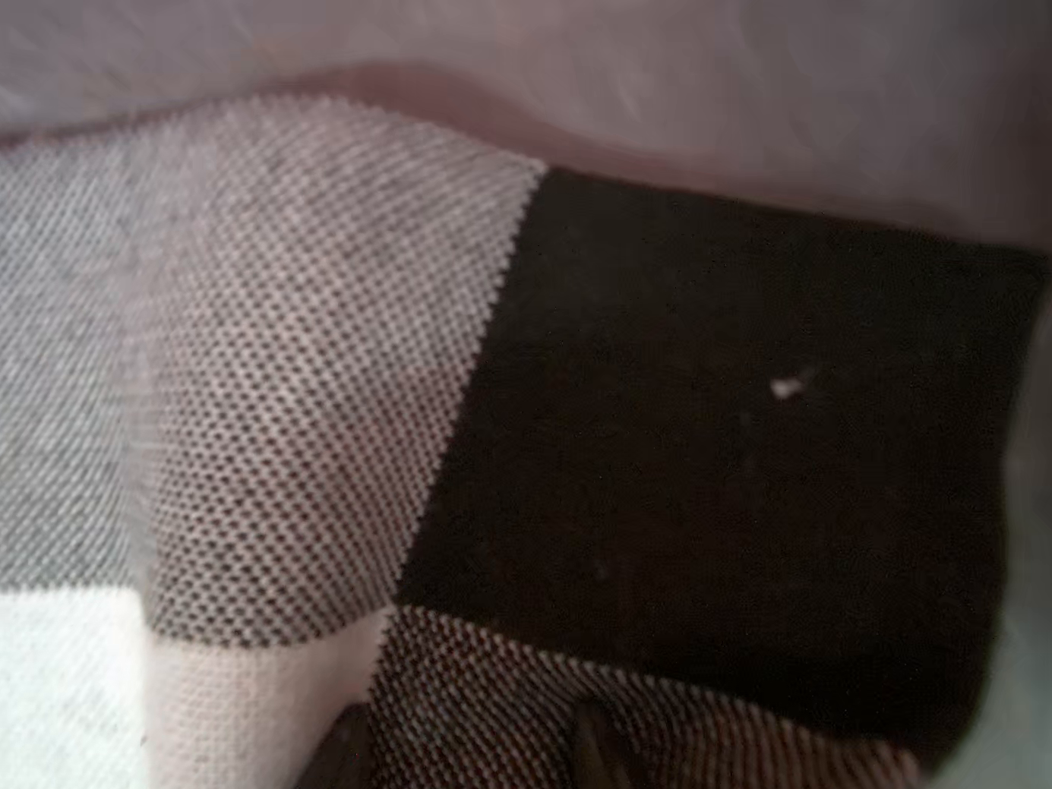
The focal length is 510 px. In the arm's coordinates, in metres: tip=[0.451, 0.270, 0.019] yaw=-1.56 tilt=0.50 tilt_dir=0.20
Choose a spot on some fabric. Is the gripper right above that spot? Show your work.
Fabric: at (342, 428)
Spot straight below the gripper: (466, 742)
Gap right in the picture: about -0.020 m
Gap up in the picture: about 0.054 m
Picture right, in the arm's axes = (cos(yaw), sin(yaw)) = (cos(-1.56), sin(-1.56)) = (0.011, -1.000)
Picture up, in the arm's axes = (-sin(yaw), cos(yaw)) = (1.000, 0.011)
Move = gap right * picture right + gap up * picture up = -0.020 * (0.011, -1.000) + 0.054 * (1.000, 0.011) = (0.054, 0.021) m
Goal = tip + move = (0.451, 0.270) + (0.054, 0.021) = (0.505, 0.291) m
Length of the move = sqrt(0.054^2 + 0.021^2) = 0.058 m
Lined up (within 0.02 m)? 0.058 >= 0.02, so no
